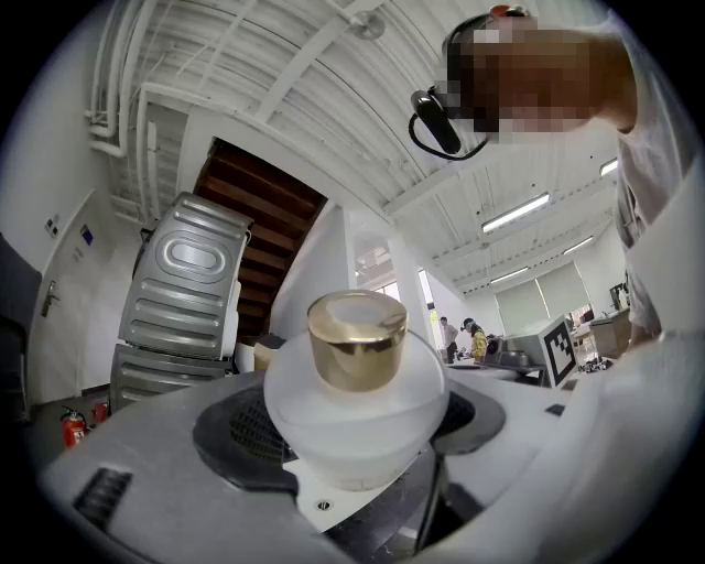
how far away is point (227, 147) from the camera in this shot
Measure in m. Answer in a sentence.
Point (227, 147) has a depth from the camera of 1.082 meters.

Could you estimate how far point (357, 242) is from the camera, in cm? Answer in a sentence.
In camera coordinates, point (357, 242) has a depth of 237.7 centimeters.

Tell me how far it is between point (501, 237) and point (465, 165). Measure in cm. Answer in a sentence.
Point (501, 237) and point (465, 165) sit about 175.7 centimeters from each other.

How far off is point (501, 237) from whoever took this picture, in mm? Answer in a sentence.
From the lens, point (501, 237) is about 2310 millimeters away.

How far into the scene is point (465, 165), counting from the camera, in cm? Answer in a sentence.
The z-distance from the camera to point (465, 165) is 137.9 centimeters.

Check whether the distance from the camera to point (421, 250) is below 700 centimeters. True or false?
True

